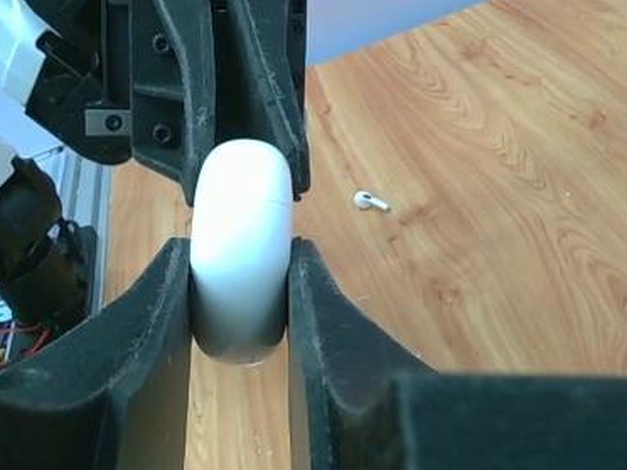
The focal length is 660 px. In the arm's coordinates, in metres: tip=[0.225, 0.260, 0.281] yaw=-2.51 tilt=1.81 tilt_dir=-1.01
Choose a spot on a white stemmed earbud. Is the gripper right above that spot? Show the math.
White stemmed earbud: at (364, 199)
Where the gripper would land: (243, 255)
Error right in the picture ≈ 0.013 m
Error up in the picture ≈ 0.339 m
Picture right, in the arm's axes = (cos(yaw), sin(yaw)) = (cos(-2.51), sin(-2.51)) = (-0.807, -0.590)
Picture up, in the arm's axes = (-sin(yaw), cos(yaw)) = (0.590, -0.807)
Move = error right × picture right + error up × picture up = 0.013 × (-0.807, -0.590) + 0.339 × (0.590, -0.807) = (0.190, -0.281) m
Target = tip + move = (0.225, 0.260) + (0.190, -0.281) = (0.415, -0.021) m
Distance to move = √(0.190² + (-0.281)²) = 0.339 m
Lined up (within 0.02 m)? 0.339 ≥ 0.02, so no
